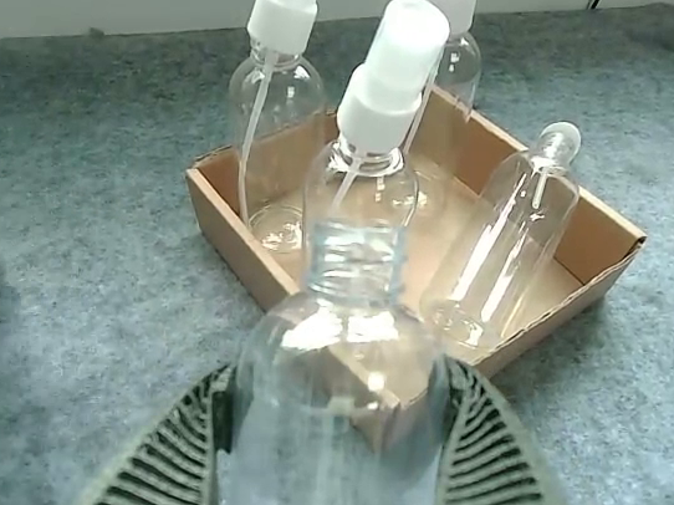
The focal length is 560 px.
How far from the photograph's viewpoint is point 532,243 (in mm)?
251

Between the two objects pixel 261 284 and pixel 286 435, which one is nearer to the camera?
pixel 286 435

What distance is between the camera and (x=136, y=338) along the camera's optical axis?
251 mm

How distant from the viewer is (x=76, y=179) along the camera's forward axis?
31.9 centimetres

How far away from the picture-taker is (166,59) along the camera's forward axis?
1.338ft

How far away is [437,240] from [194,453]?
0.223 m

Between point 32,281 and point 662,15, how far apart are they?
1.798ft

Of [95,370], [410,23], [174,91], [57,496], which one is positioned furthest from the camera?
[174,91]

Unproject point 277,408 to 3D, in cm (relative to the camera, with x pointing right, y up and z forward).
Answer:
(-1.1, -3.0, 10.9)

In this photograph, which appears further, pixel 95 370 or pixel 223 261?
pixel 223 261

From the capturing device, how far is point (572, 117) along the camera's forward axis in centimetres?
39.2

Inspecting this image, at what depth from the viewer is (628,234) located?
0.259 meters

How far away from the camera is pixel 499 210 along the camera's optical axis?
253 millimetres

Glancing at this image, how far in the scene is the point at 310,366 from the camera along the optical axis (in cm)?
10.7

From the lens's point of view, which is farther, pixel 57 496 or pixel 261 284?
pixel 261 284

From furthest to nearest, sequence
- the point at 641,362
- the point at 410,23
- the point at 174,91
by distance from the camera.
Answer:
the point at 174,91
the point at 641,362
the point at 410,23

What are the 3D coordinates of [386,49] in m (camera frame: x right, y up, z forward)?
(0.013, 0.055, 0.152)

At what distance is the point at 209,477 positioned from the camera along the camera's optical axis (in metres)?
0.092

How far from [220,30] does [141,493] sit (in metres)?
0.415

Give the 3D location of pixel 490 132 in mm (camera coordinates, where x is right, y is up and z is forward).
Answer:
(83, 65, 305)

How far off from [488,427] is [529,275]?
0.168m

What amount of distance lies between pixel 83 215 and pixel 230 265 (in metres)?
0.089

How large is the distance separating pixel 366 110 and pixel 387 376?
0.089 meters
